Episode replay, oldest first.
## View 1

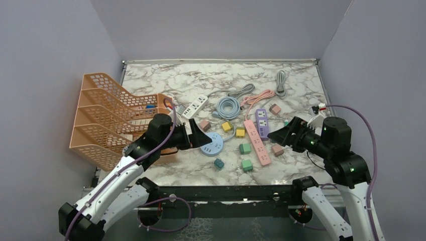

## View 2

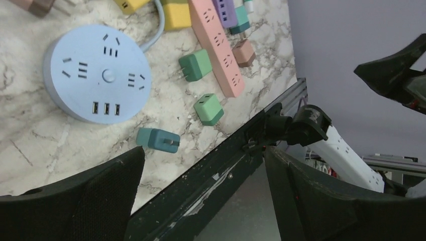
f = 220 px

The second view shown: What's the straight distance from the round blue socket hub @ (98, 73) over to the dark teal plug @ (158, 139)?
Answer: 10.1 centimetres
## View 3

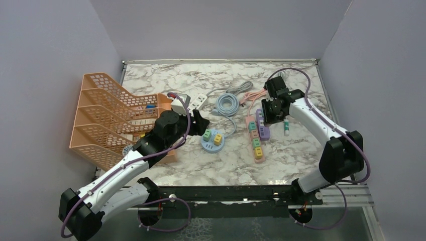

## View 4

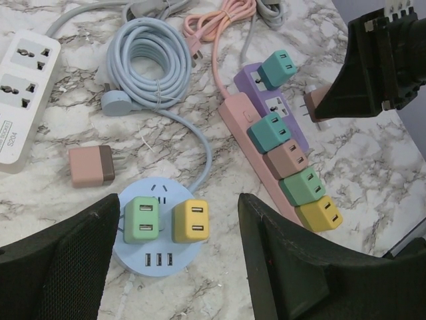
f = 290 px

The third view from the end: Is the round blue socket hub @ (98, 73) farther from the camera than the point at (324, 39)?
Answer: no
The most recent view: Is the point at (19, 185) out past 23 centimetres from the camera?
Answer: yes
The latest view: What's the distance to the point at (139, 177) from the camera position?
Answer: 34.7 centimetres
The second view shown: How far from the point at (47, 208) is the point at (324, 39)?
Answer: 77.9 centimetres
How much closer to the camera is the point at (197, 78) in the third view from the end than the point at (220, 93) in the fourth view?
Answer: 10.1 centimetres
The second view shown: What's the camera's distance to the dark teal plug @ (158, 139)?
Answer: 27.4 centimetres
